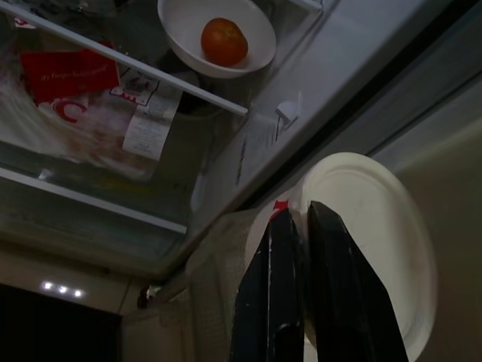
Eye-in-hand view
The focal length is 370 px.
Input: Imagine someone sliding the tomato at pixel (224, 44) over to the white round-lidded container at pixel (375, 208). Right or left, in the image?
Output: Right
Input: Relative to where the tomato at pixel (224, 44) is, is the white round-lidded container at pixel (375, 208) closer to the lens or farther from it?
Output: Closer
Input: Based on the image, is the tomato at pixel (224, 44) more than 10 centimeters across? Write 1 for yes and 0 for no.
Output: 0
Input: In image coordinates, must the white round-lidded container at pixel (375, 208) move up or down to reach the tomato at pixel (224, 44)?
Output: Up
